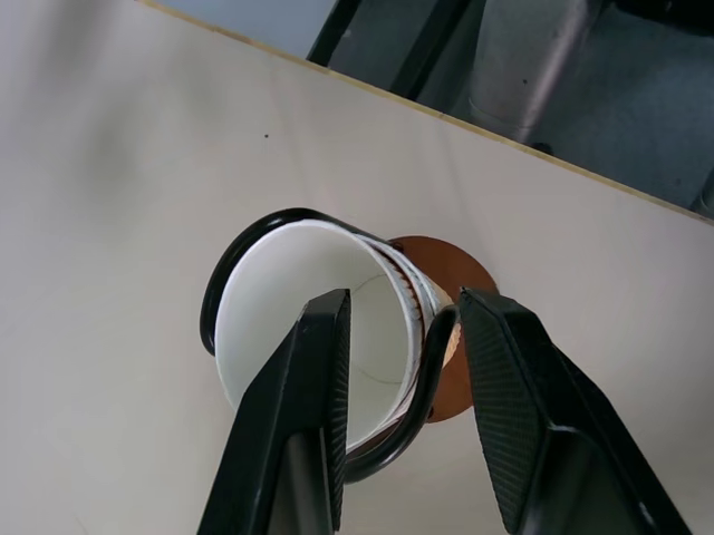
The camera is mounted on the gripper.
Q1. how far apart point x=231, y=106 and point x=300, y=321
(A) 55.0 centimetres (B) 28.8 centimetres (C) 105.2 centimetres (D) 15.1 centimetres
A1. B

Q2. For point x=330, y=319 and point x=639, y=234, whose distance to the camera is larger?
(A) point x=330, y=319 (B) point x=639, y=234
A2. B

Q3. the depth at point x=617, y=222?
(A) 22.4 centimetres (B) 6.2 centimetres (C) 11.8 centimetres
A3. A

